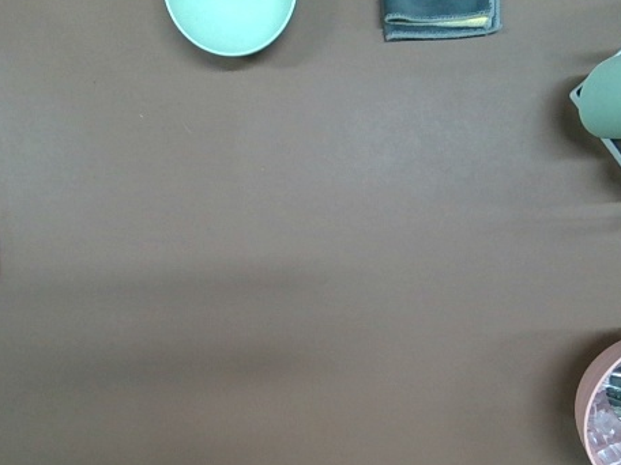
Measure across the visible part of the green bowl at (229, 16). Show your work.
Real size ≈ 12.2 cm
Edge pixels: (172, 18), (289, 18)
Apparent size = 289 - 172 = 117 px
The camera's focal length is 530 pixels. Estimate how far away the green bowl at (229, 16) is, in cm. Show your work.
Distance = focal length × real size / apparent size = 530 × 12.2 / 117 = 55.3 cm
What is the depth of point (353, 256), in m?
0.623
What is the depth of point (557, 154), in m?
0.590
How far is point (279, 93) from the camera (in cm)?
58.9
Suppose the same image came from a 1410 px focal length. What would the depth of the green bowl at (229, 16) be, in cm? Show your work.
Distance = focal length × real size / apparent size = 1410 × 12.2 / 117 = 147.0 cm
